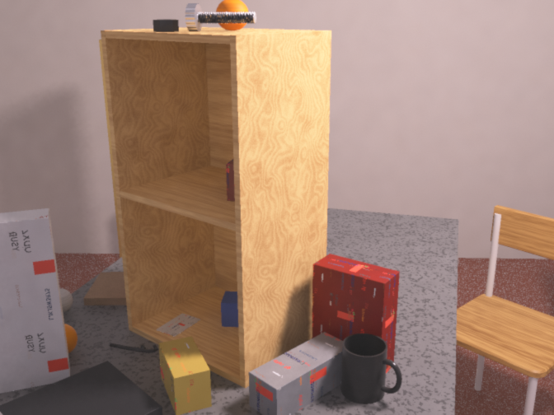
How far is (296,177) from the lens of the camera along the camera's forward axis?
3.639 ft

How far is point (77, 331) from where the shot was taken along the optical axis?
131.8cm

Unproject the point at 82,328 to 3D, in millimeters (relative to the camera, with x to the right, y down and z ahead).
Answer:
(-427, 268, 1328)

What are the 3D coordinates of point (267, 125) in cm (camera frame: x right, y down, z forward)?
(-1.6, -13.9, 101.5)

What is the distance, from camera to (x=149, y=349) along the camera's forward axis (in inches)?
48.52

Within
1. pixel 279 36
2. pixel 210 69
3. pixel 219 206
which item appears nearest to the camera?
pixel 279 36

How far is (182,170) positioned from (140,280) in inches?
10.14

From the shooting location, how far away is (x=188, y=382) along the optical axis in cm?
103.1

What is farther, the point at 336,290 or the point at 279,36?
the point at 336,290

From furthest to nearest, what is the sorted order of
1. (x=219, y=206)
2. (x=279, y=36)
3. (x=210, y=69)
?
(x=210, y=69)
(x=219, y=206)
(x=279, y=36)

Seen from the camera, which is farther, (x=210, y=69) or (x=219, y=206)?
(x=210, y=69)

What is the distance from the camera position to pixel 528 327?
2.238 metres

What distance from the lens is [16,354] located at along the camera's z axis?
109.5 centimetres

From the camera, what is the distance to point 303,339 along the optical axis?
1242mm

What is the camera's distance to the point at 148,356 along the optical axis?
121.9 cm

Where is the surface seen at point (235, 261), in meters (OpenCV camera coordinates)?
(-0.099, 0.128, 1.429)

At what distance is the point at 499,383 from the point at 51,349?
2170 millimetres

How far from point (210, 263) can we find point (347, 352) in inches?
20.30

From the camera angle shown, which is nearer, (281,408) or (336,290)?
(281,408)

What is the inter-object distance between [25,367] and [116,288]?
0.382 meters

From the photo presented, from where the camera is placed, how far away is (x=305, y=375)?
104.1cm

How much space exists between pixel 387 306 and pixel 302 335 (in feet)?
0.716

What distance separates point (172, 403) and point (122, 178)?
449 mm
